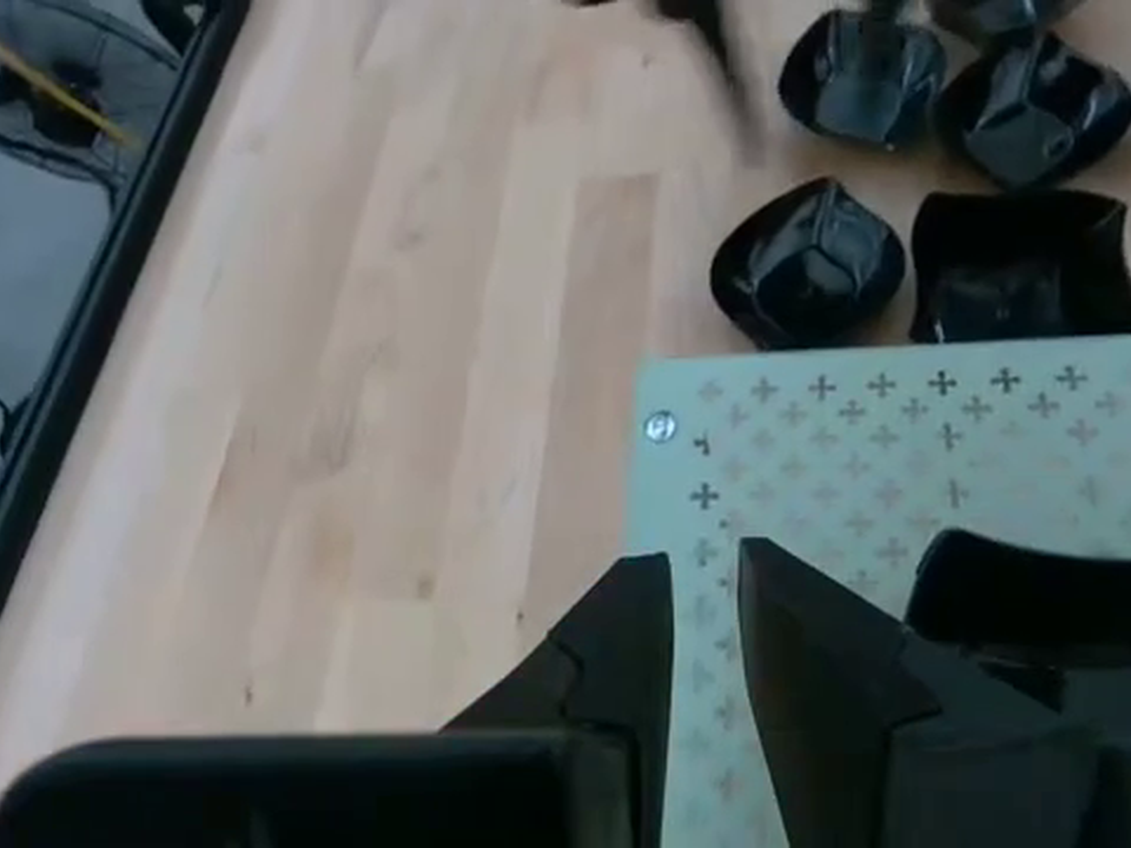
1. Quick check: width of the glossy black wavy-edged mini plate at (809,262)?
8.6 cm
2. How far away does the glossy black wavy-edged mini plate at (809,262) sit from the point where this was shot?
36.1 cm
